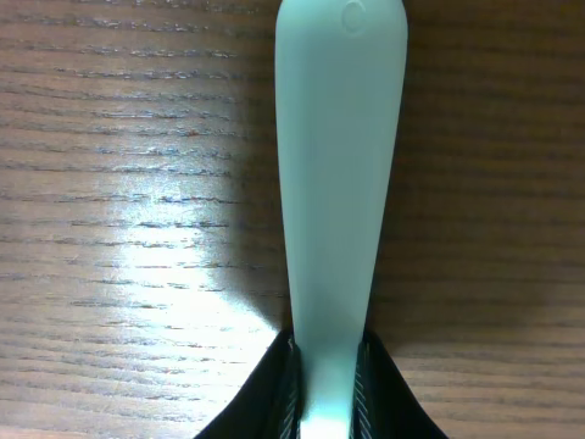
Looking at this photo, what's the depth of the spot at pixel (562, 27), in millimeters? Looks like 66 mm.
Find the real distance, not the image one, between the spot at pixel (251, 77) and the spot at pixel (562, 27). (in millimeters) Around 56 mm.
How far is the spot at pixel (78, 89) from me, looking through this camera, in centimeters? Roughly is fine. Maybe 8 cm.
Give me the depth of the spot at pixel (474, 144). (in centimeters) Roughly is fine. It's 8 cm away.
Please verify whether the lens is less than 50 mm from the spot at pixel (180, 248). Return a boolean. False
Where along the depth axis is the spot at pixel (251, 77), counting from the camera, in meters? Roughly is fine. 0.07 m from the camera.
